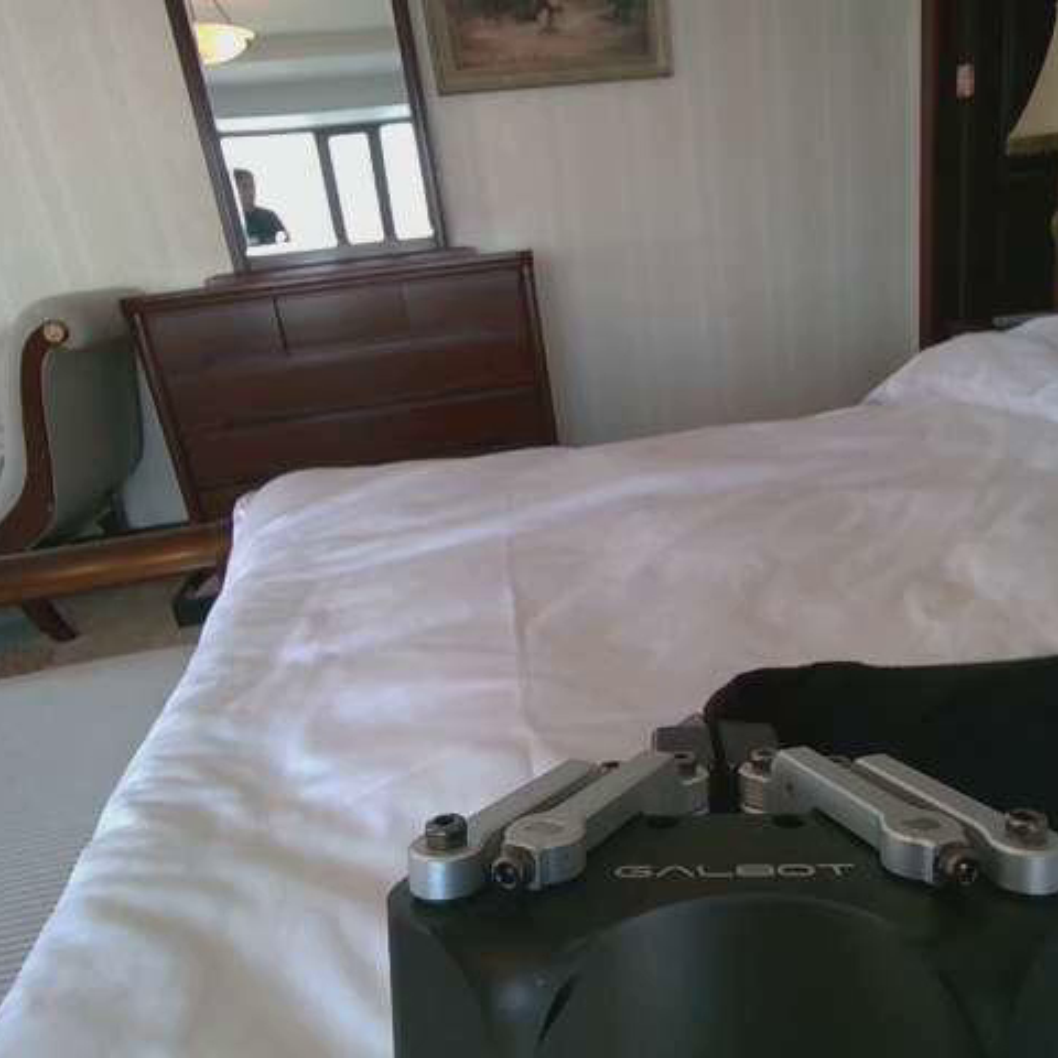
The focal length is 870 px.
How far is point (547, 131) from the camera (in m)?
2.959
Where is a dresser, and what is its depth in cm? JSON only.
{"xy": [400, 358], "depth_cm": 262.6}
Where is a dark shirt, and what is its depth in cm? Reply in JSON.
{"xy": [263, 221], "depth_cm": 281.0}
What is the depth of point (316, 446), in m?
2.651
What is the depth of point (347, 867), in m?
0.501
